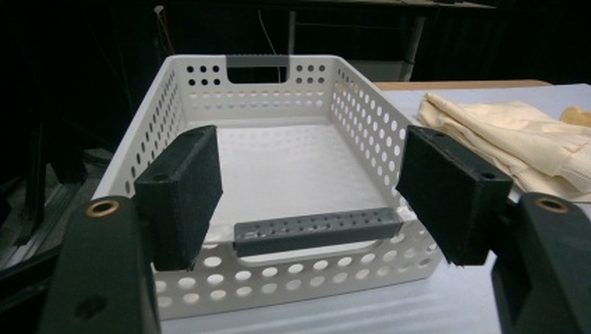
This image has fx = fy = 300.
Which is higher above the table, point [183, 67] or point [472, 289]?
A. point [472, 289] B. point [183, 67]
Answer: B
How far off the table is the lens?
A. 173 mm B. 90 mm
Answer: A
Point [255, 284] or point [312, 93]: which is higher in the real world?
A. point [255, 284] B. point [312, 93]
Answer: B
